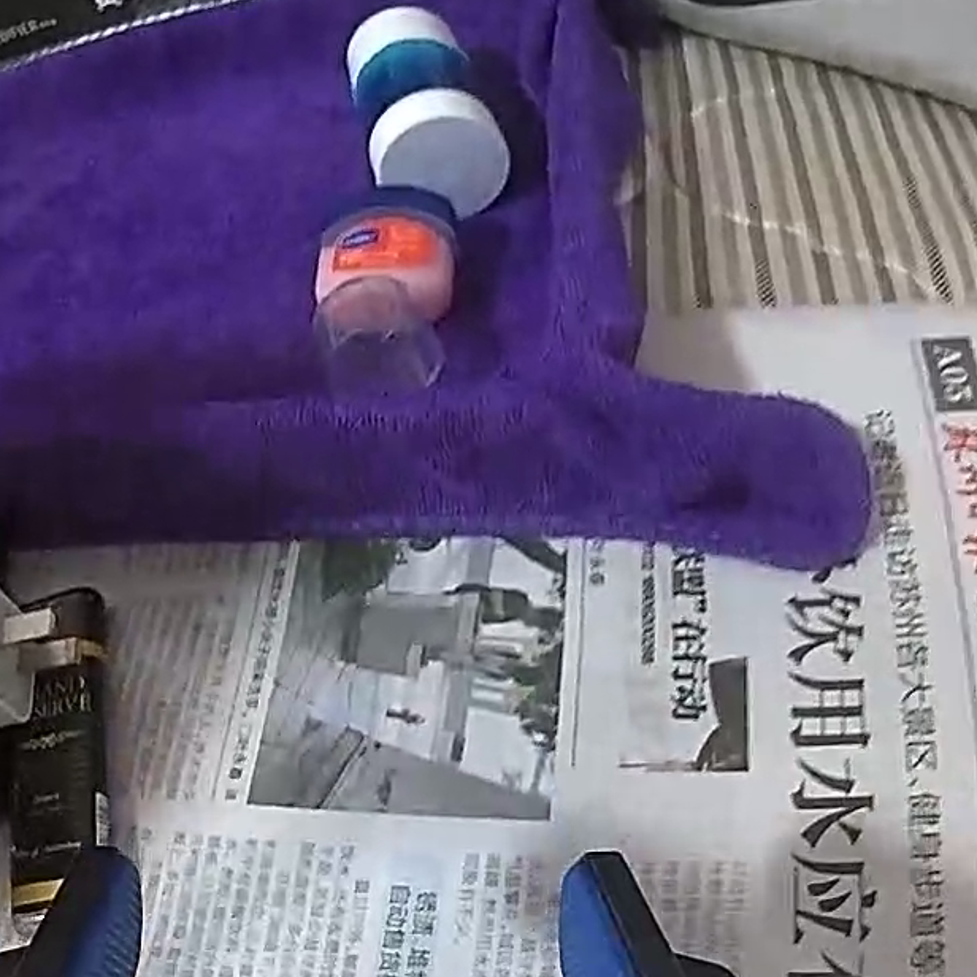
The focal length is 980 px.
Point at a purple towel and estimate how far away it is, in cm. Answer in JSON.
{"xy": [107, 370], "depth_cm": 26.2}
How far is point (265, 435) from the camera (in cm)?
19.0
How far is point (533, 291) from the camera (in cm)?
22.8
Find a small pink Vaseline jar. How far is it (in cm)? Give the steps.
Pixel: (379, 270)
Opposite edges: (316, 291), (452, 291)
Size in the image = 452 − 316 = 136 px
Physical size ≈ 3.3 cm
Depth = focal length × physical size / size in the image = 980 × 3.3 / 136 = 23.8 cm
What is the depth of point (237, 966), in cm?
17.5
